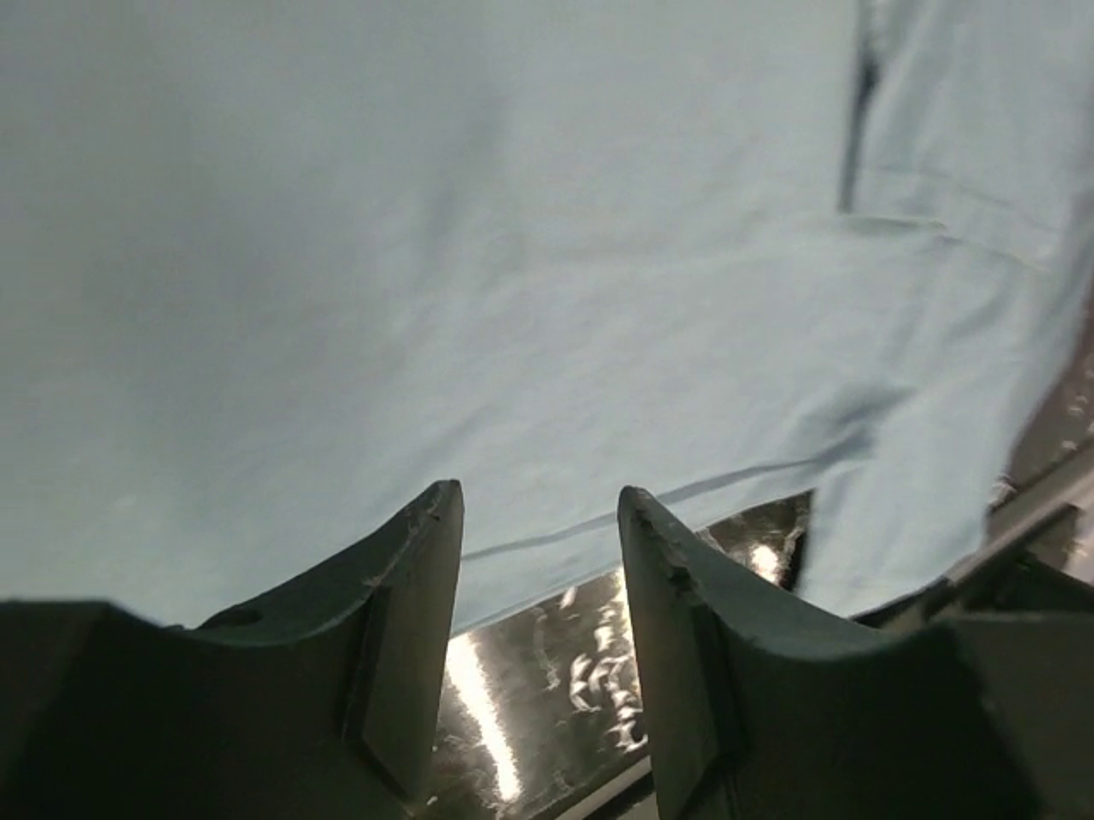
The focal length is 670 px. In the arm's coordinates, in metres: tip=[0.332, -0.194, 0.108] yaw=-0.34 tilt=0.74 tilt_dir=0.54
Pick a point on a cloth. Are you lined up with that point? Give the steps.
Cloth: pixel (344, 255)
Going straight down, the gripper lands at: (402, 393)
Offset right in the picture ≈ -0.017 m
Offset up in the picture ≈ 0.047 m
Picture right, in the arm's axes = (cos(yaw), sin(yaw)) = (cos(-0.34), sin(-0.34)) = (0.943, -0.333)
Picture up, in the arm's axes = (-sin(yaw), cos(yaw)) = (0.333, 0.943)
Move = offset right · picture right + offset up · picture up = -0.017 · (0.943, -0.333) + 0.047 · (0.333, 0.943) = (0.000, 0.050) m
Target = tip + move = (0.332, -0.194) + (0.000, 0.050) = (0.332, -0.144) m
Length of the move = √(0.000² + 0.050²) = 0.050 m
Lined up (within 0.02 m)? 0.050 ≥ 0.02, so no
